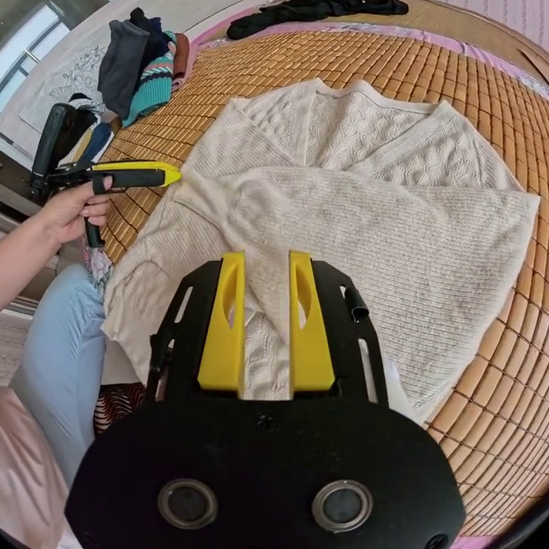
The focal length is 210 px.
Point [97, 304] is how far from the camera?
38.6 centimetres.
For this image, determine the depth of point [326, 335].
7.5 centimetres.
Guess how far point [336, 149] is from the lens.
24.4 centimetres.
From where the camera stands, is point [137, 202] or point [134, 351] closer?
Point [134, 351].
